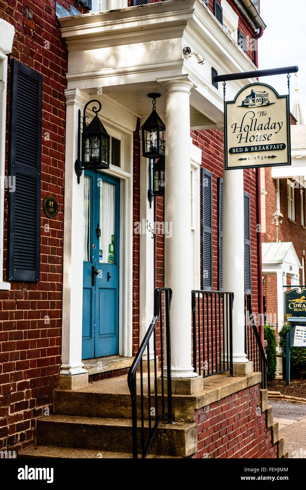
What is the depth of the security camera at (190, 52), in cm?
532.2
